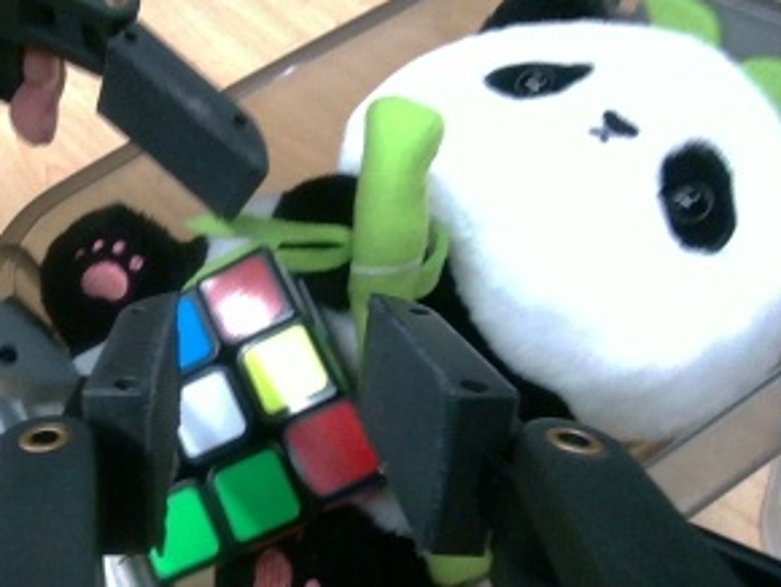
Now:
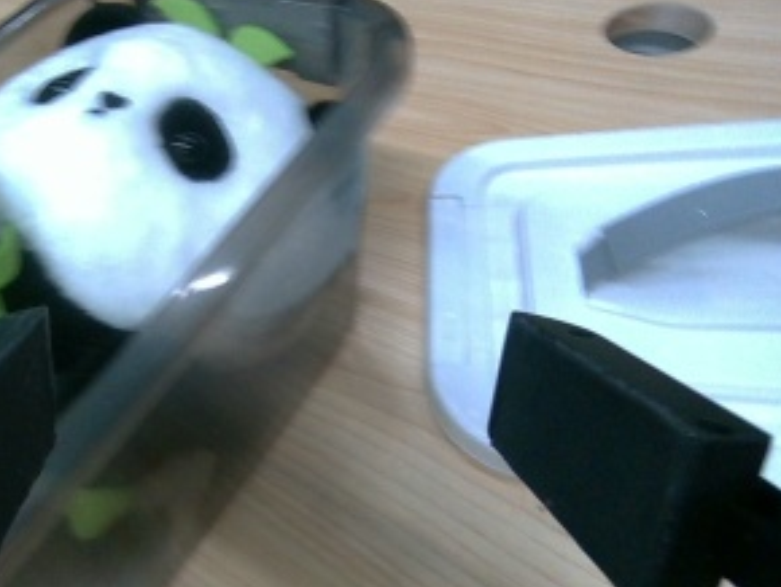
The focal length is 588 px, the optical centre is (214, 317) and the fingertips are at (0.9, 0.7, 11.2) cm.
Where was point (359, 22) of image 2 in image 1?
out of view
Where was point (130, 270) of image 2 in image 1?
[580, 326]
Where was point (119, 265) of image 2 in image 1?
[568, 318]
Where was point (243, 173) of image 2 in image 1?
[744, 252]
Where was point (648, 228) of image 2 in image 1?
out of view
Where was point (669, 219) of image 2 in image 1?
out of view
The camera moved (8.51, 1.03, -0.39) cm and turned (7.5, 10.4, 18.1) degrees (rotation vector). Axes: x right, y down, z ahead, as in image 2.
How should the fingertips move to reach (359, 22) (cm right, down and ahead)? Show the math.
In image 1: out of view, so can't triangulate
Depth by eye ≈ 17.8 cm
Right of the camera = (x - centre x) * depth / focal length = (359 - 214) * 17.8 / 588 = 4.4 cm
Down from the camera = (y - centre y) * depth / focal length = (22 - 317) * 17.8 / 588 = -8.9 cm
Offset = (right, down, depth) - fingertips = (4.4, -8.9, 17.8) - (0.9, 0.7, 11.2) = (3.5, -9.6, 6.6) cm
Would the fingertips close on that exact spot? no
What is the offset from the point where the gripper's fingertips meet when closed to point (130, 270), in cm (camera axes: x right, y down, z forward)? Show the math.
In image 1: (580, 326)
Lens distortion: small
Corrected for the turn = (580, 326) rotated by (-7.5, -10.4, -18.1) degrees = (445, 309)
Shift in x = 445 - 130 = 315 px
Pixels from centre = 445 - 214 = 231 px
Depth = (focal length * move right - pixels from centre * move ahead) / shift = (588 * 8.51 - 231 * (-0.39)) / 315 = (5003.88 - (-90.09)) / 315 = 5093.97 / 315 = 16.2 cm
Right of the camera = (x - centre x) * depth / focal length = (130 - 214) * 16.2 / 588 = -2.3 cm
Down from the camera = (y - centre y) * depth / focal length = (270 - 317) * 16.2 / 588 = -1.3 cm
Offset = (right, down, depth) - fingertips = (-2.3, -1.3, 16.2) - (0.9, 0.7, 11.2) = (-3.2, -2.0, 5.0) cm
Would the fingertips close on that exact spot? no
